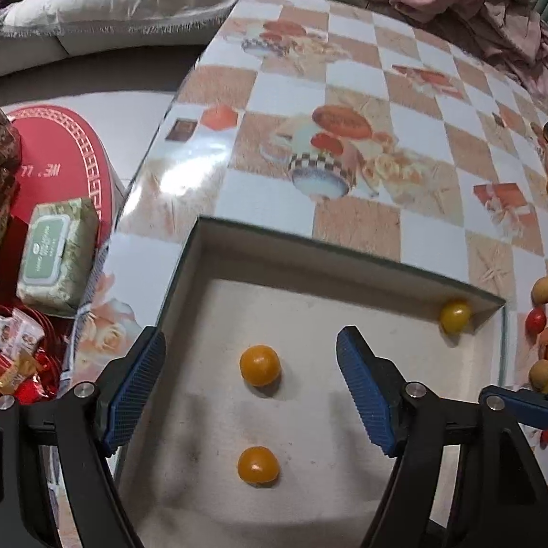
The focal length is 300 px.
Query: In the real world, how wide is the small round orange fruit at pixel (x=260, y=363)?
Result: 2.0 cm
